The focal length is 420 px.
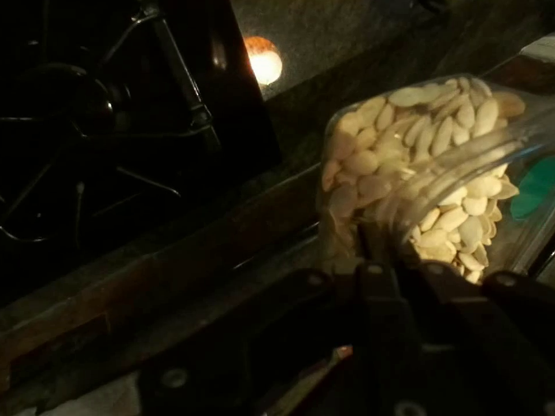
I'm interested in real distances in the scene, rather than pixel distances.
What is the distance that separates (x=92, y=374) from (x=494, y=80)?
1.955ft

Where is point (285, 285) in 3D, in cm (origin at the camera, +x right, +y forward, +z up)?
(0.2, 11.7, -2.2)

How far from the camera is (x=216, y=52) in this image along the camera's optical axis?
1.316 ft

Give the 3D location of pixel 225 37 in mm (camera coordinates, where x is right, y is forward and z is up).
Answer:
(-48, 402, 160)

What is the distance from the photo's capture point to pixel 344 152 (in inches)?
6.95

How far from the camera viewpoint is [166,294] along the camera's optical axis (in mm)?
482

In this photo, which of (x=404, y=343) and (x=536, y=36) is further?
(x=536, y=36)

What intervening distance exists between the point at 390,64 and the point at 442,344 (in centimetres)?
47.8

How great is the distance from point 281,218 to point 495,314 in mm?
414

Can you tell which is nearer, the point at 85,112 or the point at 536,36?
the point at 85,112

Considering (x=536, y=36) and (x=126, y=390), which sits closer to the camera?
(x=126, y=390)

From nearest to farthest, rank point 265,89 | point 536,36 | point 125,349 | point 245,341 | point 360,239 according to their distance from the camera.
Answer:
point 245,341 < point 360,239 < point 125,349 < point 265,89 < point 536,36

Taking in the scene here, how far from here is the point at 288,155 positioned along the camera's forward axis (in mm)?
519

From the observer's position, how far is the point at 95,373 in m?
0.351

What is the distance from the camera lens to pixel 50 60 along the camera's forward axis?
0.327m

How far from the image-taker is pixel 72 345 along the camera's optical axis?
44.2cm

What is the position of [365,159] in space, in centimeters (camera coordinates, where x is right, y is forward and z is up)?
(3.6, 17.1, 2.0)

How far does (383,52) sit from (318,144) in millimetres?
135

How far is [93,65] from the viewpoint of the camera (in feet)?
1.140

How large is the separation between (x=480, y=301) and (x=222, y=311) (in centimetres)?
29.3

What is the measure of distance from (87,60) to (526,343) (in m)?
0.357

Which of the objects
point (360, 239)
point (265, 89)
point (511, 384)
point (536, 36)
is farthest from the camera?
point (536, 36)

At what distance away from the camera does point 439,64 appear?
55.1cm
